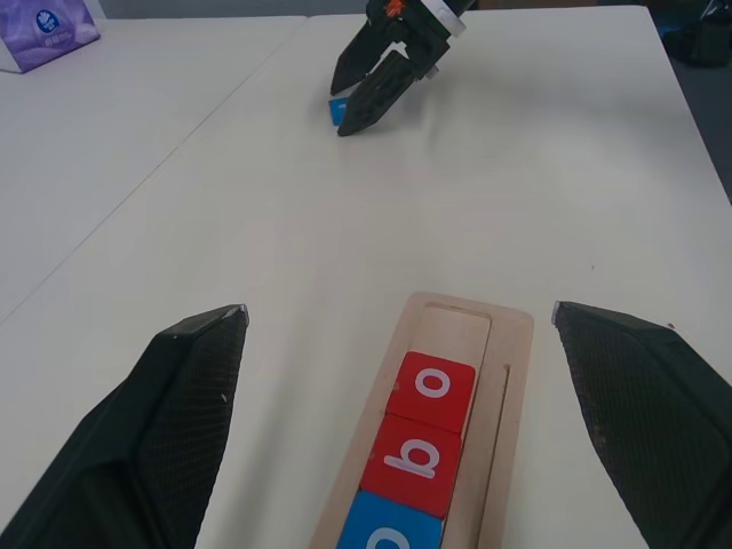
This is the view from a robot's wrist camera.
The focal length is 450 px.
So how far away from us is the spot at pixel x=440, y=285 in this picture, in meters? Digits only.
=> 0.233
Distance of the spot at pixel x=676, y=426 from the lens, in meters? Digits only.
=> 0.064
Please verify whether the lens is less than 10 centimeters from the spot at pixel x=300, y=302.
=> no
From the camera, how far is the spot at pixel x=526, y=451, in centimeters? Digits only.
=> 16.9
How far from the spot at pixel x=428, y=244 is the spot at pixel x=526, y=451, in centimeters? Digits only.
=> 12.3
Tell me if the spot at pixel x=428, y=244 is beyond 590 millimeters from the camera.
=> no
